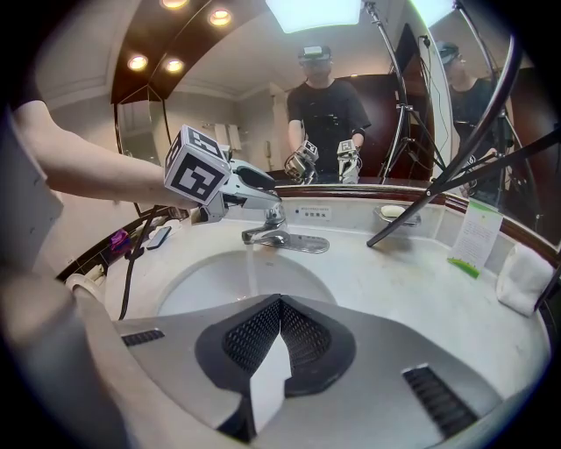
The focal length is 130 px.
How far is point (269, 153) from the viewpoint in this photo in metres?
1.78

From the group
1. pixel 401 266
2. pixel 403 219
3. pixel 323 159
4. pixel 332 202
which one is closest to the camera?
pixel 403 219

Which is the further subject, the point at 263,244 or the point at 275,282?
the point at 263,244

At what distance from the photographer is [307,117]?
30.85 inches

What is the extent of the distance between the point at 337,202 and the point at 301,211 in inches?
4.59

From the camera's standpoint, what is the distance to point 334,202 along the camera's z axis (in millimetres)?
345

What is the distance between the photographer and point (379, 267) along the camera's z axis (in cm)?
23.1

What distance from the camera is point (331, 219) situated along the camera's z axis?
1.226ft

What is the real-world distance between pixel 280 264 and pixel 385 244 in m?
0.27

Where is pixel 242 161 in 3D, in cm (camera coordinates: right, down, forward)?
(-8.0, -13.1, 24.7)

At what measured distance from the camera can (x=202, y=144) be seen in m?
0.13

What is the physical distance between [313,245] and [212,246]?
32.6cm

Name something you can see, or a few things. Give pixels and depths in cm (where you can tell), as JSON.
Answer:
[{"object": "spout", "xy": [259, 234], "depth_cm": 27.8}, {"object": "dark tripod leg", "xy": [436, 188]}, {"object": "soap dish", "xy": [408, 221]}, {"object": "sink basin", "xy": [201, 284], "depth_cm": 30.8}]

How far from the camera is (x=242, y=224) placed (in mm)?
537

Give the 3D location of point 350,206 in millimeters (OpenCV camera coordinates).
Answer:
(183, -53, 329)

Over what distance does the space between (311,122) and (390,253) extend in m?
0.96

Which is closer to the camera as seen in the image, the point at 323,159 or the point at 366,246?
the point at 366,246

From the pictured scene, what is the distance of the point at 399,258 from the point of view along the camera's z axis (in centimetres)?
23.6
